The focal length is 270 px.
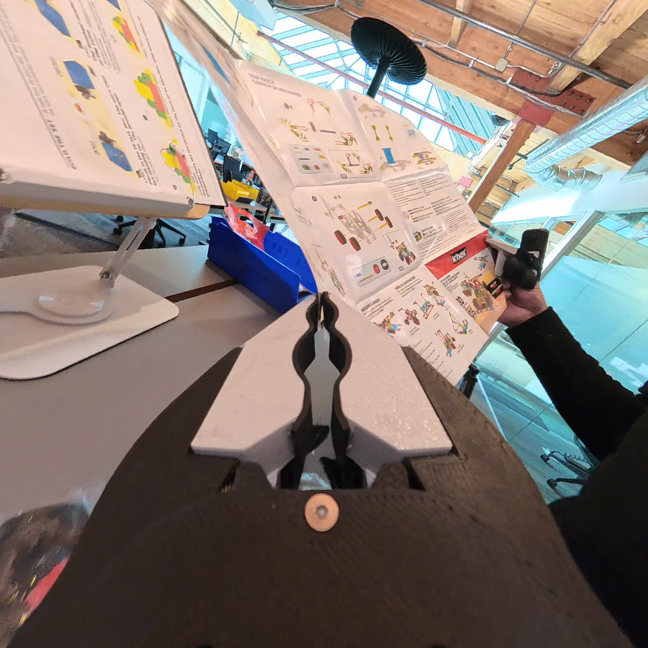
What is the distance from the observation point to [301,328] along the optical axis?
10.4 centimetres

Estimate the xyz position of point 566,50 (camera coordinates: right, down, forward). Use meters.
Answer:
(2.513, -2.835, 2.817)

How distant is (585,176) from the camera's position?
3.65 m

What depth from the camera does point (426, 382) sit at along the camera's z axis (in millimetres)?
81

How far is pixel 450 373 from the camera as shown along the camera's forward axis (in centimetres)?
37.2

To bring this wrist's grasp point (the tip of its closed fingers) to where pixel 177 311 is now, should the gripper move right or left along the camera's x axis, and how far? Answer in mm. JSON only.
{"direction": "left", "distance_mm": 237}

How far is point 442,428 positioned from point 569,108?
4713 millimetres

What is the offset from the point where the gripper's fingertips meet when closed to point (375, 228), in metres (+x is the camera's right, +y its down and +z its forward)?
(0.064, -0.105, 0.191)

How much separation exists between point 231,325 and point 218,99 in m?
0.34

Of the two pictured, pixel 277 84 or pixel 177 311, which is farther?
pixel 177 311

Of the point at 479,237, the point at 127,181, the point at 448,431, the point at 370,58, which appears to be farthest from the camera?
the point at 370,58

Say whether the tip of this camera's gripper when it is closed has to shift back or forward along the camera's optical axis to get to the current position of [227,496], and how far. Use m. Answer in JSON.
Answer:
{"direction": "back", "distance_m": 0.100}

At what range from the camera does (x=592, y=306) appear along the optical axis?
2643 mm

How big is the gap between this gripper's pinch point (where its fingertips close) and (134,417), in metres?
0.25

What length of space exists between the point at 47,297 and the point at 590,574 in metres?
0.64

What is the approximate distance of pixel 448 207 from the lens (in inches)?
18.76

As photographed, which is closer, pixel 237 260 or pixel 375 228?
pixel 375 228

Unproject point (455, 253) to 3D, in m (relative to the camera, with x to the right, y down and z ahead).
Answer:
(0.223, -0.120, 0.460)

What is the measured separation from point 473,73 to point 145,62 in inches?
172.43

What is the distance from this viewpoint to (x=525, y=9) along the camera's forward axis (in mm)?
2650

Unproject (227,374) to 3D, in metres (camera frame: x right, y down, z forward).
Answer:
(-0.030, 0.016, 0.084)

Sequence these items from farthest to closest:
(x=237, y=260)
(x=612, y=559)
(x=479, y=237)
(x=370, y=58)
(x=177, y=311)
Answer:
(x=370, y=58) → (x=237, y=260) → (x=479, y=237) → (x=177, y=311) → (x=612, y=559)

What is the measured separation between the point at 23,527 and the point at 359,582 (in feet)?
0.72

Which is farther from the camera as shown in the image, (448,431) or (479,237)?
(479,237)

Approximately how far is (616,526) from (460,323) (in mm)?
261

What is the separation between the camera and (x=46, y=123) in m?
0.24

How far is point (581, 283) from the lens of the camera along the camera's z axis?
115.37 inches
